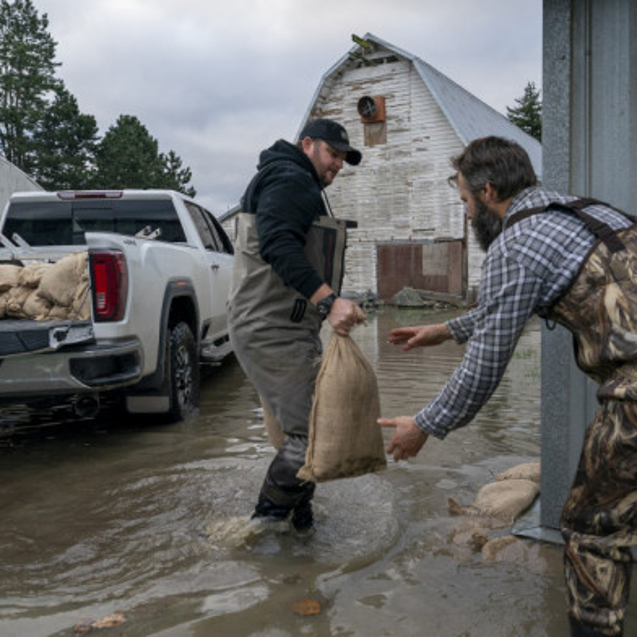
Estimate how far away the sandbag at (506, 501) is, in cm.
379.3
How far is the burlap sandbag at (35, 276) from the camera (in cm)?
530.5
